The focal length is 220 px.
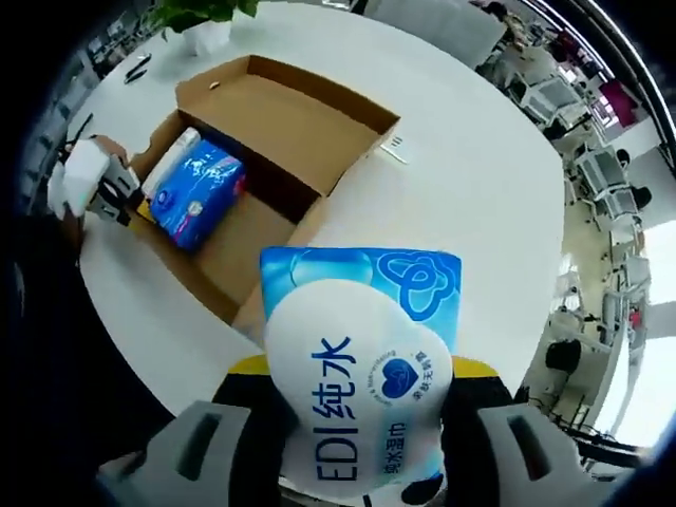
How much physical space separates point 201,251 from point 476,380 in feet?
1.071

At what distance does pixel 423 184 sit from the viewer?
33.5 cm

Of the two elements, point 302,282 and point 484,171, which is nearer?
point 302,282

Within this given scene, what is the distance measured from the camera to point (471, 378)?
70mm

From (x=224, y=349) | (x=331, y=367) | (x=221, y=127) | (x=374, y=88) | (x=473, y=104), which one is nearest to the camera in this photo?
(x=331, y=367)

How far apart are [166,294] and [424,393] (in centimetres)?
34.7

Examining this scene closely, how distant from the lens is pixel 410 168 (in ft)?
1.106

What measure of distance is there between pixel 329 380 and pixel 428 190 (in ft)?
1.096

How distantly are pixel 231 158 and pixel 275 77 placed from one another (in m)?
0.174

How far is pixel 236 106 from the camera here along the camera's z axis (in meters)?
0.222

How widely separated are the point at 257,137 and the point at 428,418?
0.924ft

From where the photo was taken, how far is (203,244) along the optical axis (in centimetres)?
26.0

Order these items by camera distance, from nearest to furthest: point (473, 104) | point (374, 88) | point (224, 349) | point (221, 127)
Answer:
point (221, 127)
point (224, 349)
point (374, 88)
point (473, 104)

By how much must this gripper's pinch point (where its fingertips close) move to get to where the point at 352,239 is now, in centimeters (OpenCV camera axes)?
(-1.1, -7.9, 17.2)

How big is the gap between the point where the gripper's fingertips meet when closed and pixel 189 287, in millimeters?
181

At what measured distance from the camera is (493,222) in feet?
1.151

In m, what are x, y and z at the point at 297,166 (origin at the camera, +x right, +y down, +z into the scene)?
(-0.056, -0.093, 0.210)

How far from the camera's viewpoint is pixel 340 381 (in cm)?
6.6

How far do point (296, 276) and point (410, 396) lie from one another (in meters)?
0.061

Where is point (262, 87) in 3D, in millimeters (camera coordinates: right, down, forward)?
(-140, -265, 250)

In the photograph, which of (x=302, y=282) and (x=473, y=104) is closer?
(x=302, y=282)

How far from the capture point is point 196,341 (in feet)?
0.781

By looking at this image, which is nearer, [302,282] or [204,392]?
[302,282]

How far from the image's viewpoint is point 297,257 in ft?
0.273

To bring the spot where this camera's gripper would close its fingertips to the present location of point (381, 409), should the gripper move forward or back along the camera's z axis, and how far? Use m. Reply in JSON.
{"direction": "back", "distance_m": 0.063}

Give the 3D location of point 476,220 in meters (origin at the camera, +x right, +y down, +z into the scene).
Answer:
(0.218, -0.064, 0.343)

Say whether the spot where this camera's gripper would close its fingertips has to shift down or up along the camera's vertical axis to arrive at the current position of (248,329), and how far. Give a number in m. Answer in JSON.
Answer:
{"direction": "down", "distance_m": 0.038}
